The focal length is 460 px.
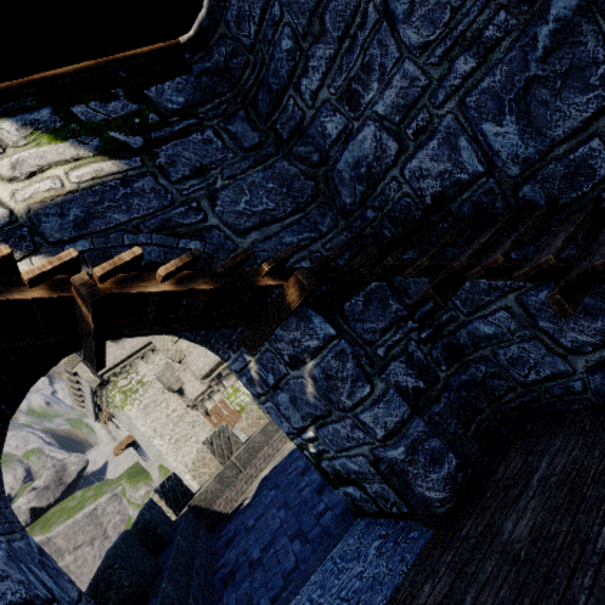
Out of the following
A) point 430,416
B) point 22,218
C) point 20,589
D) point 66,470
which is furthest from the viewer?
point 66,470

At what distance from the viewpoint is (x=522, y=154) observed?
3626mm

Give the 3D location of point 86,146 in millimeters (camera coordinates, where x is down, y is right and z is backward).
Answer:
(-1458, -2007, -4786)

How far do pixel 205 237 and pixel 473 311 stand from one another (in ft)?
9.69

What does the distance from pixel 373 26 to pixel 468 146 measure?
4.27ft

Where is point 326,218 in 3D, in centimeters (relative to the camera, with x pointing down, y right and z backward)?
(-96, 31, -543)

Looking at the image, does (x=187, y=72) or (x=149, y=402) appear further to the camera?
(x=149, y=402)

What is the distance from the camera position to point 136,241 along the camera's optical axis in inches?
177

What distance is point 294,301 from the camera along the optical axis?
3.91m

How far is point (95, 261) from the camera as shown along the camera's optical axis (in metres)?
4.31

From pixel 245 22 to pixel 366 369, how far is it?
151 inches

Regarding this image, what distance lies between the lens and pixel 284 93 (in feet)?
17.2

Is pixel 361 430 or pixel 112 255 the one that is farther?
pixel 361 430

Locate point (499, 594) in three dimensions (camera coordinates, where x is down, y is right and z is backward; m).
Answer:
(2.23, 1.50, -3.20)

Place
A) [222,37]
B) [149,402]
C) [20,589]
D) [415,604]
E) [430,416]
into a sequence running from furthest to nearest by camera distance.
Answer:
[149,402], [222,37], [430,416], [415,604], [20,589]

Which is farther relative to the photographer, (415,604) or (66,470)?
(66,470)

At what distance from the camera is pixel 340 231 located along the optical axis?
5421 mm

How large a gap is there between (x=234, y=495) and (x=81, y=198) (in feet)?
38.5

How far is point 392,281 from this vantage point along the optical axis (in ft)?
17.6

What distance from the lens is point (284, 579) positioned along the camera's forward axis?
664 centimetres

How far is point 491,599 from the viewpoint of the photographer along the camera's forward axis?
10.6ft

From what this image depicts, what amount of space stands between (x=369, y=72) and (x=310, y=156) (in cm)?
129

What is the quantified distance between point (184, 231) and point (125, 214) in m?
0.53
